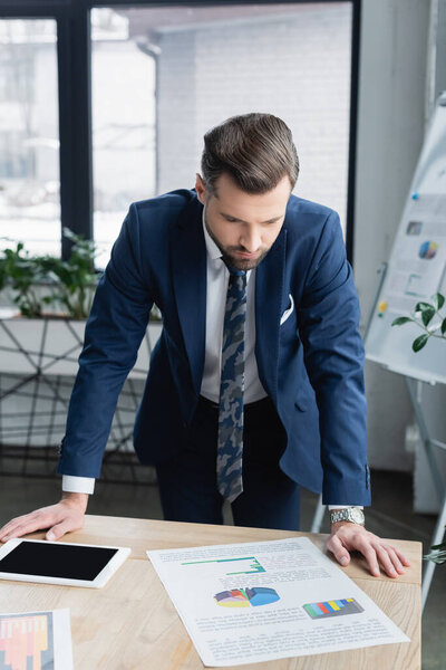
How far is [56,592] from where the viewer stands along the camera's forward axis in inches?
44.3

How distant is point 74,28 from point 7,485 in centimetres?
226

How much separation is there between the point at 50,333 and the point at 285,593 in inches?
104

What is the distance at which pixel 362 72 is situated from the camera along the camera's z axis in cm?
354

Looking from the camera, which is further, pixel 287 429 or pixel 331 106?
pixel 331 106

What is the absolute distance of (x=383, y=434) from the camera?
3.80 metres

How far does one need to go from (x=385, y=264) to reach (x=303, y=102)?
4.29 feet

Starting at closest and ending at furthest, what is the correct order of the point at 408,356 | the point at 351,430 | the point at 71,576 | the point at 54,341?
the point at 71,576, the point at 351,430, the point at 408,356, the point at 54,341

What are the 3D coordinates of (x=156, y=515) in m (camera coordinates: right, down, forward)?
(-0.28, 0.75, 3.20)

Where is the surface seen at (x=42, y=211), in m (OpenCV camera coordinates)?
(-0.95, -0.65, 4.08)

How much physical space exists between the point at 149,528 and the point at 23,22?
3328mm

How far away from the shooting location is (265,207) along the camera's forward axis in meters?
1.20

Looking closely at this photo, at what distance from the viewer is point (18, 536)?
1312 mm

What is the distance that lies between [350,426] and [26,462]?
284 cm

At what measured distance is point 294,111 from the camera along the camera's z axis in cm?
373

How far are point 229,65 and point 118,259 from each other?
8.54 ft

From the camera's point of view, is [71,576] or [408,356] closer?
[71,576]

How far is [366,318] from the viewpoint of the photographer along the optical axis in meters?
3.71

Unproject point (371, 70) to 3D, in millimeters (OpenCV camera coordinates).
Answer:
(683, -1210, 3535)

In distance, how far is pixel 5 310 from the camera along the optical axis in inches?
148

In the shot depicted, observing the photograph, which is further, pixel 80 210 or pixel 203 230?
pixel 80 210

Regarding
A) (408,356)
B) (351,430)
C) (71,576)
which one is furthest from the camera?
(408,356)

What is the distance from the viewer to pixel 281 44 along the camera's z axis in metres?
3.71
